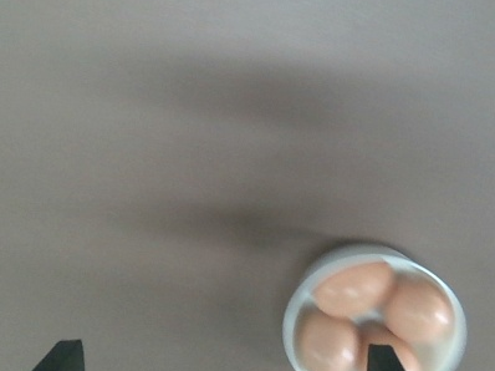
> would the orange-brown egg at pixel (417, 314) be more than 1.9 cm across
yes
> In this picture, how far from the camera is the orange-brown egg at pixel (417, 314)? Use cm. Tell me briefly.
31.9 cm or so.
